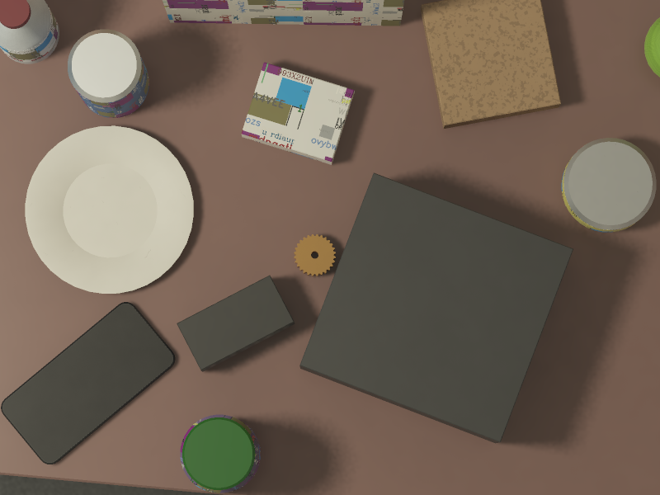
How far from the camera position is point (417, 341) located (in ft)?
8.60

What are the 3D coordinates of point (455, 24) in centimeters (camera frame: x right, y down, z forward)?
(11.6, -20.5, 269.6)

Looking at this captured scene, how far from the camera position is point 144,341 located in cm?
269.5

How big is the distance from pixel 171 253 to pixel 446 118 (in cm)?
28.2

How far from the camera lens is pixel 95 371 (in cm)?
269.3

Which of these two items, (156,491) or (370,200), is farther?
(156,491)

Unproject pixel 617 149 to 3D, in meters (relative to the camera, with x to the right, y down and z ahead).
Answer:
(0.263, -0.090, 2.682)

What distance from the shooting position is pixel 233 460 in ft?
8.47

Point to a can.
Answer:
(609, 185)

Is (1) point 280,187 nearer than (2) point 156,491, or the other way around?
(1) point 280,187

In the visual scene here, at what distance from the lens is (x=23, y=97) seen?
8.925ft

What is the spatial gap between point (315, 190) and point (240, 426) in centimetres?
25.6

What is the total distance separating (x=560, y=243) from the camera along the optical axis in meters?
2.71

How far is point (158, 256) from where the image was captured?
2698 mm

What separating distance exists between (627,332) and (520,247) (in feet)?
0.50

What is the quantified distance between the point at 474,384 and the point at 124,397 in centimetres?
32.7

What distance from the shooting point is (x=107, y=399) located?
2.69m
